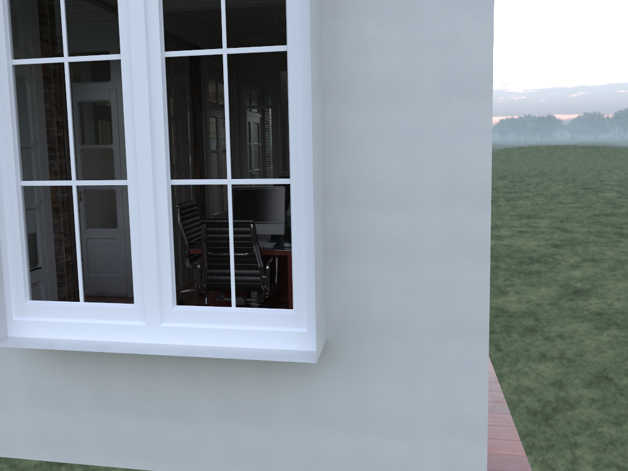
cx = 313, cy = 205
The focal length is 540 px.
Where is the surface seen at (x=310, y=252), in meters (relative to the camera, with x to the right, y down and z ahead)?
(-0.01, 0.20, 2.26)

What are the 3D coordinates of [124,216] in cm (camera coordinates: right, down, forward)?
(-198, 12, 567)

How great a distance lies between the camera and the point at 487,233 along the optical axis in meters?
2.26

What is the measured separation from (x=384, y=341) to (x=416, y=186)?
69cm

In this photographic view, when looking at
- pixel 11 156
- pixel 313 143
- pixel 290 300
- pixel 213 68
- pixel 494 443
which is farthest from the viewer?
pixel 213 68

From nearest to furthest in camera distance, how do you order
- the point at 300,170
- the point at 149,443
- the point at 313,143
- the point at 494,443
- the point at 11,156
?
the point at 313,143
the point at 300,170
the point at 11,156
the point at 149,443
the point at 494,443

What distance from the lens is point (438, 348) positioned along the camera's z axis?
2349 mm

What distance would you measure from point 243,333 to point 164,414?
670 millimetres

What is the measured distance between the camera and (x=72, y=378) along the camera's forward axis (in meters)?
2.68

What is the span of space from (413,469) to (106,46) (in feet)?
16.0

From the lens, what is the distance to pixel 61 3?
2.38 m

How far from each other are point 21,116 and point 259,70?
4.54m

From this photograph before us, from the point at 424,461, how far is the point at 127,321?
147 cm

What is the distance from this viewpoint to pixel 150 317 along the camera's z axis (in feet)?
7.94

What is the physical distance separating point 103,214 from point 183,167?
1.02 metres

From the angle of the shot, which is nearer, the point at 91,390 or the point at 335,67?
the point at 335,67

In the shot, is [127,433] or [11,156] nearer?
[11,156]

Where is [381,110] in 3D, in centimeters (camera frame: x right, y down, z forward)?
(28, -40, 228)

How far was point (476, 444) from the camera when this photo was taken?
2365 mm

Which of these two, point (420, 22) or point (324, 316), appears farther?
point (324, 316)

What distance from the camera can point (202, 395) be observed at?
2569 mm

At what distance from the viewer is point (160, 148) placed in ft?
7.70

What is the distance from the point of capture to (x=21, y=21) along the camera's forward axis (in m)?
3.72
